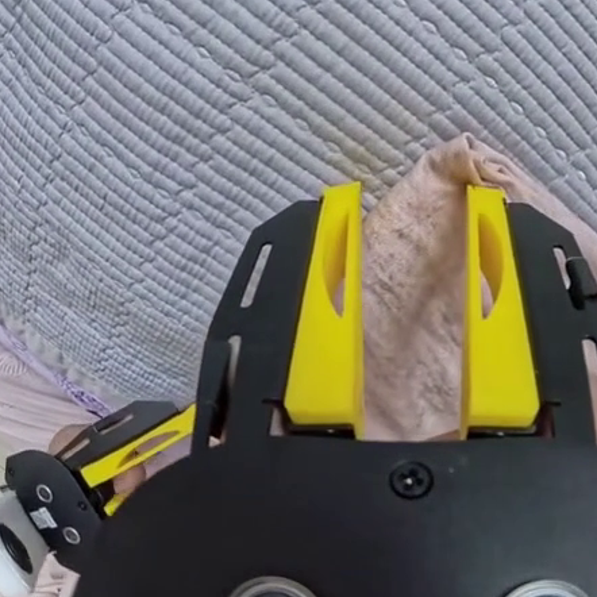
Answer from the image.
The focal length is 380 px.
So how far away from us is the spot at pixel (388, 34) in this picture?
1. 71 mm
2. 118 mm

2

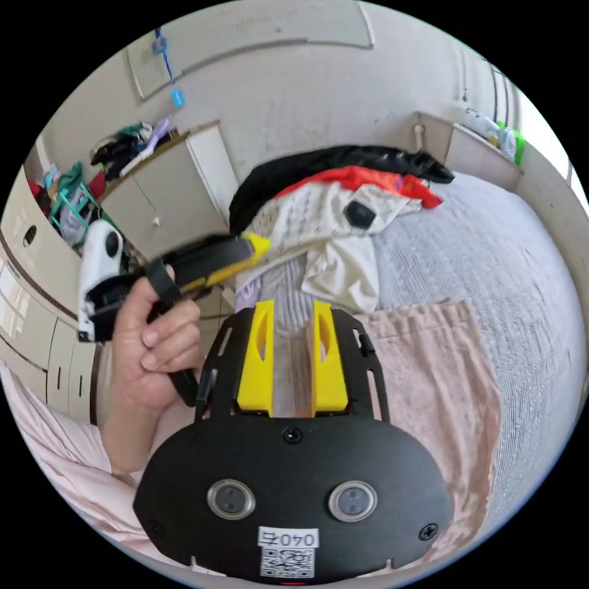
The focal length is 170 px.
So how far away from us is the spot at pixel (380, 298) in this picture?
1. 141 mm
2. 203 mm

2

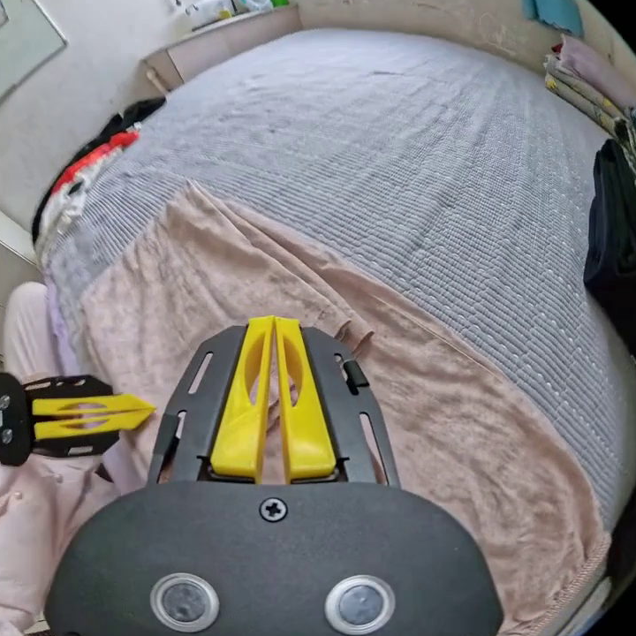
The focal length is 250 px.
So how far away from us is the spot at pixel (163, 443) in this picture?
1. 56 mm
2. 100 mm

1

